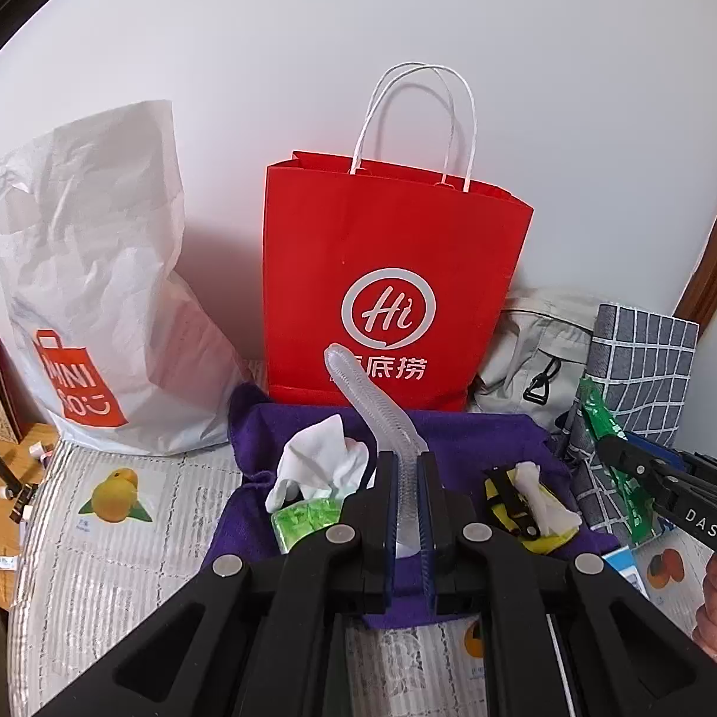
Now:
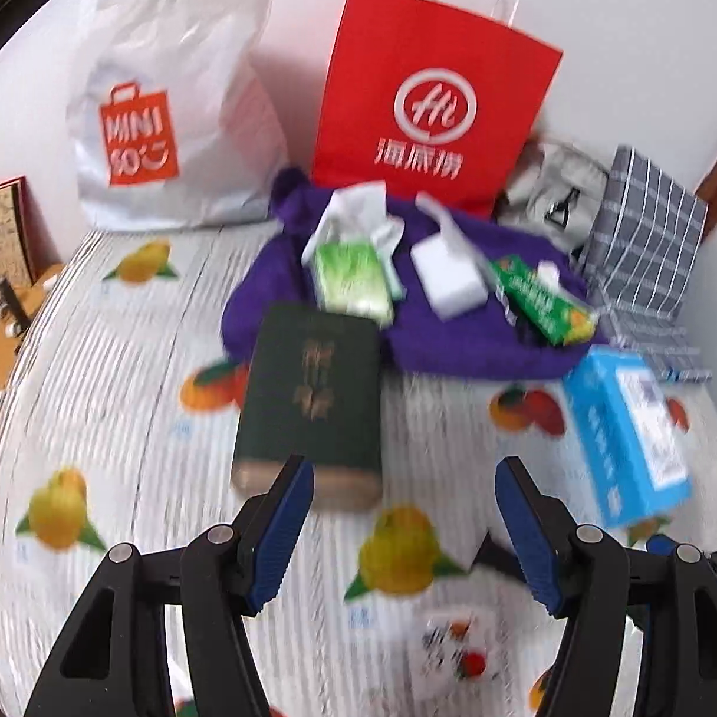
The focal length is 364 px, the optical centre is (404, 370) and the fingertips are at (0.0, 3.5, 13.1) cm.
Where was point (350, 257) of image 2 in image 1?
[310, 519]
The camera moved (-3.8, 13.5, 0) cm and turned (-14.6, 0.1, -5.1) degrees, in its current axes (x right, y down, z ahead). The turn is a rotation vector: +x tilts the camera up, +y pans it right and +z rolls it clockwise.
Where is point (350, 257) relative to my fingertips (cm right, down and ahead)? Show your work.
Same point in image 1: (310, 519)
Lens distortion: too large to triangulate
Estimated depth ≈ 28.5 cm
Right of the camera ≈ -4.4 cm
Down from the camera ≈ -9.2 cm
From the fingertips = (right, down, depth) - fingertips = (-4.4, -9.2, 28.5) - (0.0, 3.5, 13.1) = (-4.4, -12.7, 15.4) cm
Would the fingertips close on that exact spot? no
